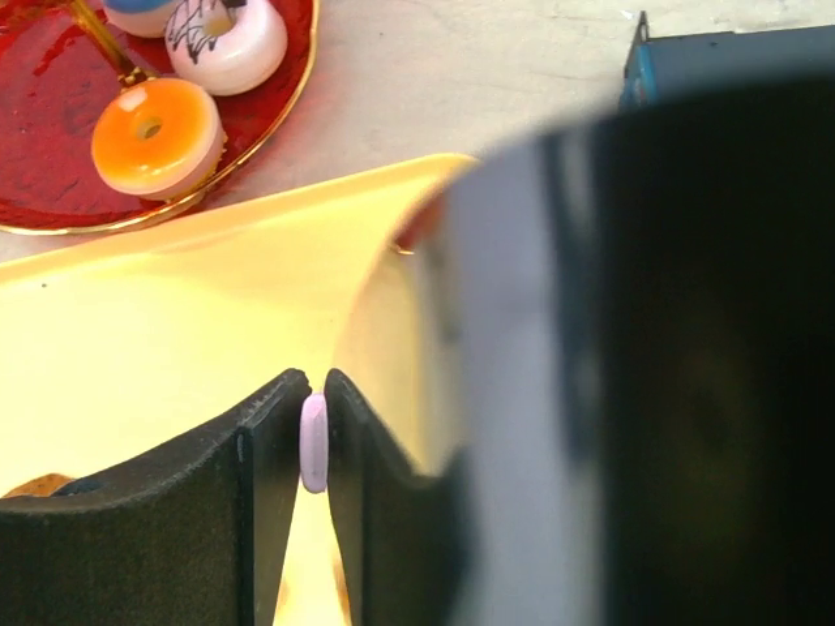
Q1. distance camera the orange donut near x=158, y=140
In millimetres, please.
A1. About 284 mm

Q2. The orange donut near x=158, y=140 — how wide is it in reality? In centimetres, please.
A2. About 6.6 cm

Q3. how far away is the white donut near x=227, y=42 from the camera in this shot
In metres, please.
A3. About 0.306 m

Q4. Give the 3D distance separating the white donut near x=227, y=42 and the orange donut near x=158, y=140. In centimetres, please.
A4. About 7.0 cm

